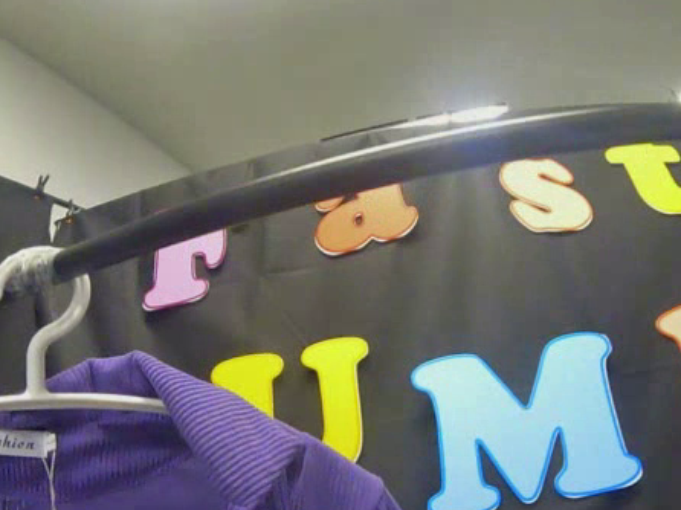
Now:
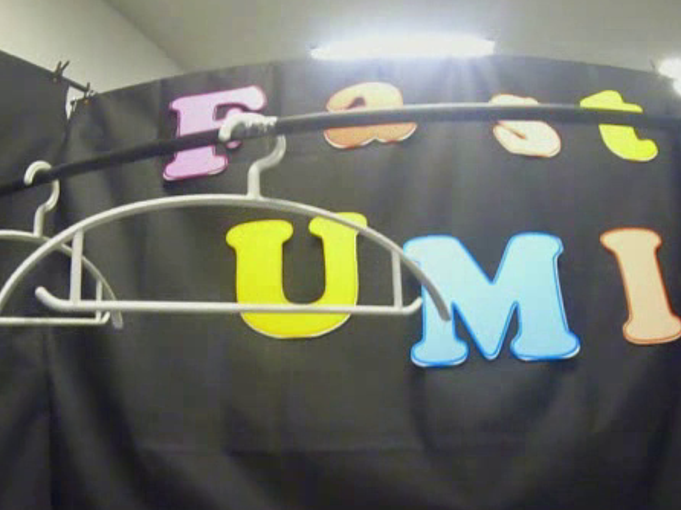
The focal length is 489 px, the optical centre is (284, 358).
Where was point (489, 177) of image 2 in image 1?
[512, 269]
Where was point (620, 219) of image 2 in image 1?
[676, 293]
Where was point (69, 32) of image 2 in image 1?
[60, 144]
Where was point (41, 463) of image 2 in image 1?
out of view
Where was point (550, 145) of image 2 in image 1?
[579, 215]
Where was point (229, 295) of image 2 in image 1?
hidden
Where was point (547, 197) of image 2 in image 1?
[585, 283]
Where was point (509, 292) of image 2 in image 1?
[548, 415]
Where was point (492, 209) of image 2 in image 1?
[519, 310]
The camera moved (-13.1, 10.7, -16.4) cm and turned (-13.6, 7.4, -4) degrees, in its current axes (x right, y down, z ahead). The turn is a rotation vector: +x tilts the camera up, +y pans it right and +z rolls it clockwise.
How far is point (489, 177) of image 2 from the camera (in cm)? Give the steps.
Same point in image 1: (512, 269)
Lens distortion: too large to triangulate
Depth ~ 95.8 cm
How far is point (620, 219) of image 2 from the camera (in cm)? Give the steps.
Same point in image 1: (676, 293)
Lens distortion: too large to triangulate
Depth ~ 87.9 cm
